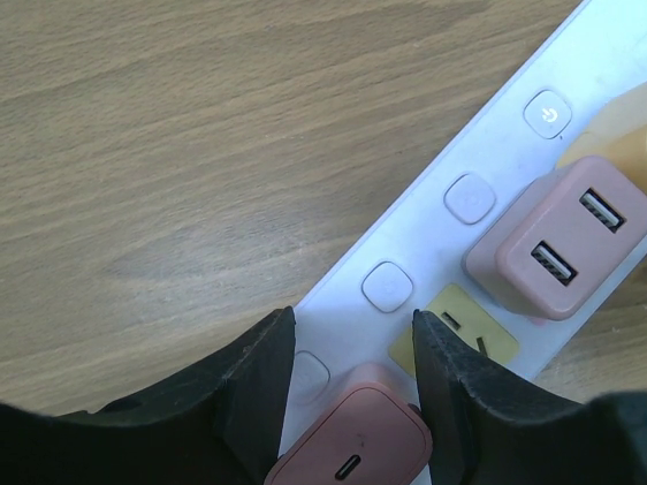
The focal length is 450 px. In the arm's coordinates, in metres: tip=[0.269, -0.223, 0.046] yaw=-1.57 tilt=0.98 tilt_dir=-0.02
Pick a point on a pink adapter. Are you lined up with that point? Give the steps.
Pink adapter: pixel (366, 447)
Spot straight below the gripper: (354, 318)
Gap right in the image ≈ 0.003 m
Gap up in the image ≈ -0.030 m
Image right, in the arm's axes = (cos(yaw), sin(yaw)) = (cos(-1.57), sin(-1.57)) = (0.001, -1.000)
Image up, in the arm's axes = (-sin(yaw), cos(yaw)) = (1.000, 0.001)
Move = gap right × image right + gap up × image up = 0.003 × (0.001, -1.000) + (-0.030) × (1.000, 0.001) = (-0.030, -0.003) m
Target = tip + move = (0.269, -0.223) + (-0.030, -0.003) = (0.239, -0.226) m
Length of the move = √((-0.030)² + (-0.003)²) = 0.030 m
Lined up (within 0.02 m)? 0.030 ≥ 0.02, so no
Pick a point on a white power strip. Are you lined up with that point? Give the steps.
White power strip: pixel (623, 37)
Spot straight below the gripper: (354, 318)
Gap right in the image ≈ 0.096 m
Gap up in the image ≈ 0.098 m
Image right, in the arm's axes = (cos(yaw), sin(yaw)) = (cos(-1.57), sin(-1.57)) = (0.001, -1.000)
Image up, in the arm's axes = (-sin(yaw), cos(yaw)) = (1.000, 0.001)
Move = gap right × image right + gap up × image up = 0.096 × (0.001, -1.000) + 0.098 × (1.000, 0.001) = (0.098, -0.096) m
Target = tip + move = (0.269, -0.223) + (0.098, -0.096) = (0.367, -0.319) m
Length of the move = √(0.098² + (-0.096)²) = 0.137 m
Lined up (within 0.02 m)? 0.137 ≥ 0.02, so no
